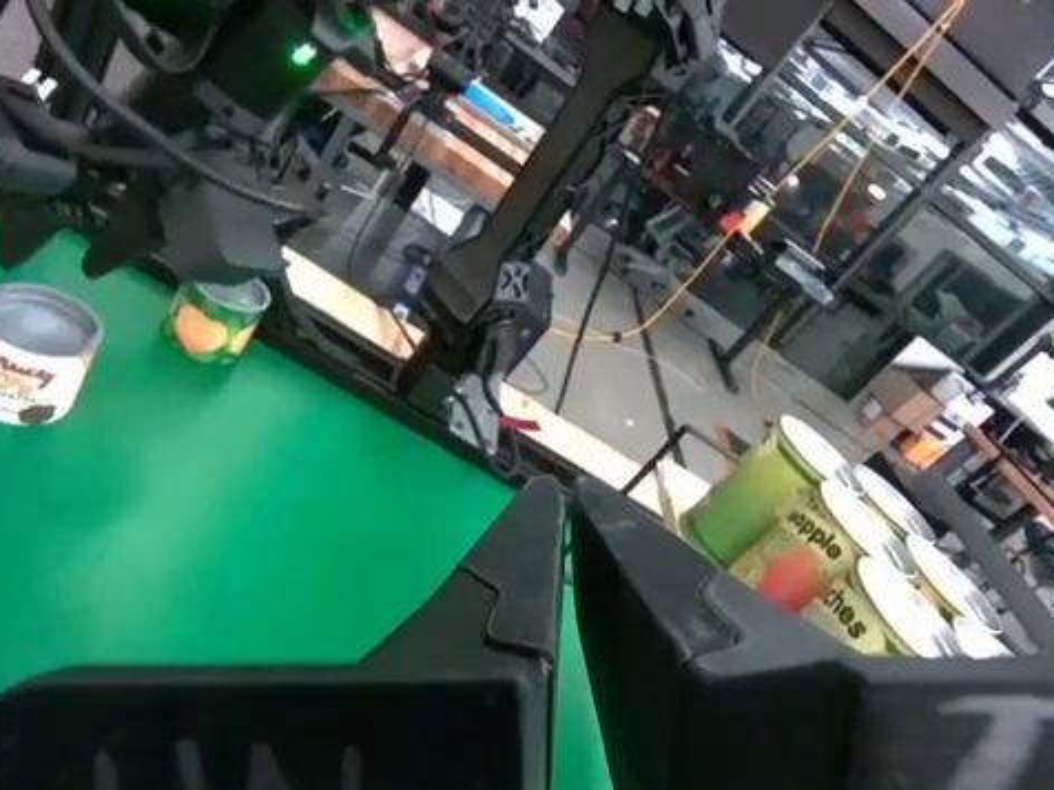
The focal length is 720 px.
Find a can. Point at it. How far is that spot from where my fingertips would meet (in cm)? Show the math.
Where the fingertips would meet: at (578, 514), depth ~ 10.9 cm
Can: at (36, 330), depth ~ 40.6 cm
Ahead = object depth - fingertip depth = 40.6 - 10.9 = 29.7 cm
Right of the fingertips ~ -27.9 cm
Down from the fingertips ~ -5.3 cm
Distance = sqrt(ahead**2 + right**2 + down**2) = sqrt(29.7**2 + (-27.9)**2 + (-5.3)**2) = 41.1 cm
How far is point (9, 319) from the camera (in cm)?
39.9
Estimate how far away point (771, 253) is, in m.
4.257
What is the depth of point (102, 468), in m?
0.435
